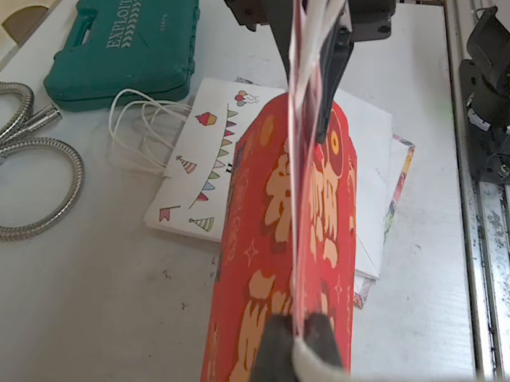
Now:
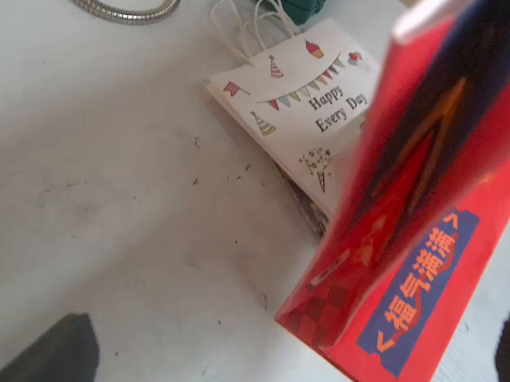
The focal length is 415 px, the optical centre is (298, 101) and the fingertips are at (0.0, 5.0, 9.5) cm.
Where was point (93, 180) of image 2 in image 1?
[114, 368]
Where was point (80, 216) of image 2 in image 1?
out of view
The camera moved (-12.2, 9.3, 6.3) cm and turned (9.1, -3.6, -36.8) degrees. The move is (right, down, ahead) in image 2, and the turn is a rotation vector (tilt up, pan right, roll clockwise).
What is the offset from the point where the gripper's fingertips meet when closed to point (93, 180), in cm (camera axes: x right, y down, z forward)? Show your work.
Same point in image 1: (114, 368)
Lens distortion: small, but non-square pixels can throw off triangulation
Estimated depth ~ 31.1 cm
Right of the camera ~ -15.3 cm
Down from the camera ~ 5.5 cm
Offset = (right, down, depth) - fingertips = (-15.3, 5.5, 31.1) - (0.0, 5.0, 9.5) = (-15.3, 0.5, 21.6) cm
Between the fingers? no
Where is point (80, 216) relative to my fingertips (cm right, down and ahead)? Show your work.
Same point in image 1: out of view, so can't triangulate
Estimated depth ~ 29.1 cm
Right of the camera ~ -15.3 cm
Down from the camera ~ 7.5 cm
Offset = (right, down, depth) - fingertips = (-15.3, 7.5, 29.1) - (0.0, 5.0, 9.5) = (-15.3, 2.5, 19.6) cm
Between the fingers? no
